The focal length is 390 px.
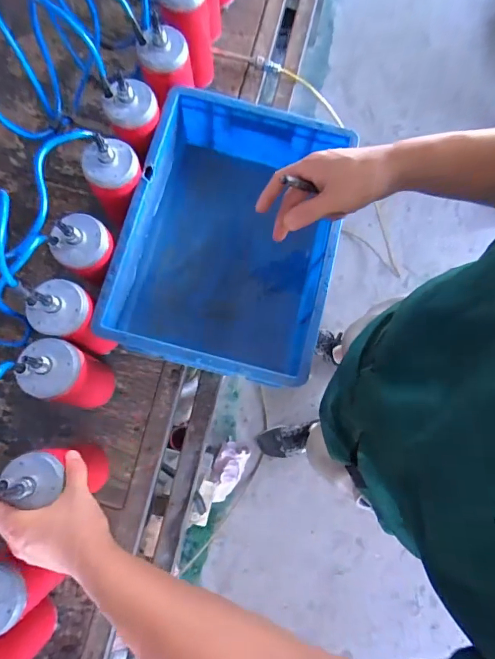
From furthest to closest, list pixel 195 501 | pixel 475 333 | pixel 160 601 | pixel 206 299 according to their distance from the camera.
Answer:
pixel 195 501, pixel 206 299, pixel 160 601, pixel 475 333

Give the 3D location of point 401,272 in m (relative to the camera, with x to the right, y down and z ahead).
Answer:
(0.601, -0.224, 1.515)

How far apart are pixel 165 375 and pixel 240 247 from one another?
25.5 cm

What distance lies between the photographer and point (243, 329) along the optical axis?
615 millimetres

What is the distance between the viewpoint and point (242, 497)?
135.0cm

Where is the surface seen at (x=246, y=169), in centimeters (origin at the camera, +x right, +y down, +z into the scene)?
(-0.2, -28.7, 69.5)

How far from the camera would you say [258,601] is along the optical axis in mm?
1245

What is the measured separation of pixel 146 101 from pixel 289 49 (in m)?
0.394

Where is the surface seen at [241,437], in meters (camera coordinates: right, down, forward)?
(-0.020, 0.386, 1.386)

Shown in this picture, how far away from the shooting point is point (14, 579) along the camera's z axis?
1.431 ft

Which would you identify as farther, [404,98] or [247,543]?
[404,98]

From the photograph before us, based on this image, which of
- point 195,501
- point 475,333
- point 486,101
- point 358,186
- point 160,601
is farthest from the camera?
point 486,101

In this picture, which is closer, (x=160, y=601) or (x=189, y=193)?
(x=160, y=601)

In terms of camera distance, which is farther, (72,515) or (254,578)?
(254,578)

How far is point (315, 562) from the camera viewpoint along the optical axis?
1318 mm

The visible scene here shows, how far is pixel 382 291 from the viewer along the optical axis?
150.4cm

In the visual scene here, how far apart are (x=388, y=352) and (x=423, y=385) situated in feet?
0.369

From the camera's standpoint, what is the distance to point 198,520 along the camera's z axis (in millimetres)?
726

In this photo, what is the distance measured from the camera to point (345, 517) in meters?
1.357

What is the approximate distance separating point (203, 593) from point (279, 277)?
0.462 meters

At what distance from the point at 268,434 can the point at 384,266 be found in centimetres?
78.1

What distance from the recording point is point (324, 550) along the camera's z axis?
133.3 centimetres

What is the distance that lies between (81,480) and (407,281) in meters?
1.385
